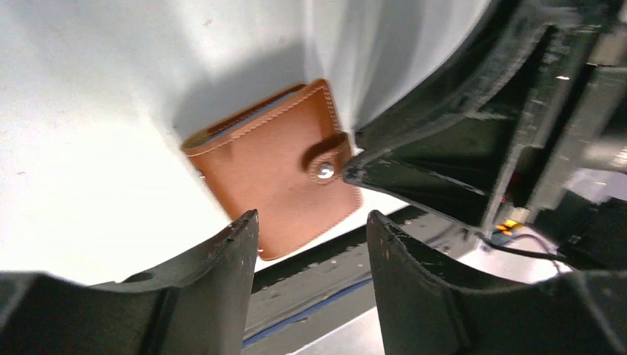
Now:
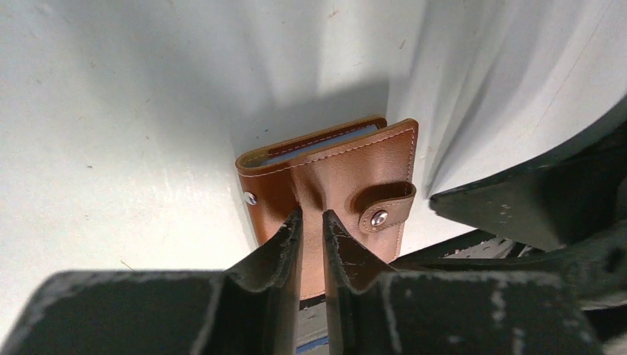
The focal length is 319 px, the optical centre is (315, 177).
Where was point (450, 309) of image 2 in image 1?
on the gripper
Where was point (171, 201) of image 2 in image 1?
[103, 196]
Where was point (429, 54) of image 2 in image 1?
[312, 44]
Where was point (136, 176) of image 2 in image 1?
[66, 177]
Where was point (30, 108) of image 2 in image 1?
out of view
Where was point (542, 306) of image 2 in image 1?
on the gripper
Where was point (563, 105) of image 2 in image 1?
hidden
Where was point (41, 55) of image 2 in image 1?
out of view
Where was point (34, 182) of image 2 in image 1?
out of view
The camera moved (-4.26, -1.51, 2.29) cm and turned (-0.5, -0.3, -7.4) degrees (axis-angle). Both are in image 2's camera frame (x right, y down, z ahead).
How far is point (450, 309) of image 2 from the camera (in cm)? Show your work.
Same point in image 1: it moves with the camera, so can't triangulate
Depth by eye: about 3.2 cm
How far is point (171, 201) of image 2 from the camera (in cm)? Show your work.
Same point in image 1: (103, 196)
Lens distortion: small
Without the rotation = (103, 196) rotated by (0.5, 0.3, 7.4) degrees = (105, 166)
Disparity in x = 105 - 171 = -66 px
Pixels from centre = 105 - 315 = -210 px
Depth = (focal length * move right - pixels from centre * move ahead) / disparity = (319 * (-4.26) - (-210) * 2.29) / (-66) = (-1358.94 - (-480.9)) / (-66) = -878.04 / (-66) = 13.3 cm
